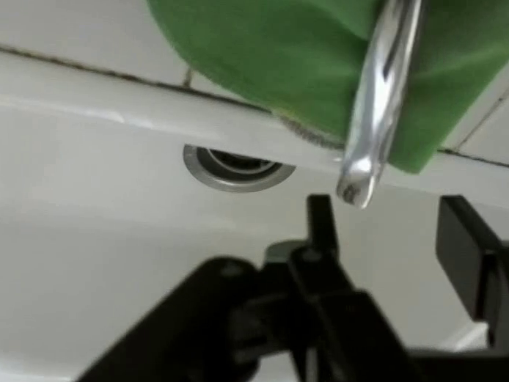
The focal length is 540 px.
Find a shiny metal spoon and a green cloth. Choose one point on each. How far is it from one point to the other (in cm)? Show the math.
Shiny metal spoon: pixel (382, 97), depth ≈ 17.0 cm
Green cloth: pixel (261, 2), depth ≈ 15.3 cm
Offset in the image plane ≈ 4.5 cm
Depth offset = 17.0 - 15.3 = 1.7 cm
Total distance = sqrt(offset in the image plane^2 + depth offset^2) = sqrt(4.5^2 + 1.7^2) = 4.8 cm
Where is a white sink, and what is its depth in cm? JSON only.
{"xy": [42, 214], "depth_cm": 53.5}
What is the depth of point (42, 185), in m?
0.516
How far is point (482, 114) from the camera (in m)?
0.209
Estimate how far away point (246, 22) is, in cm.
15.8
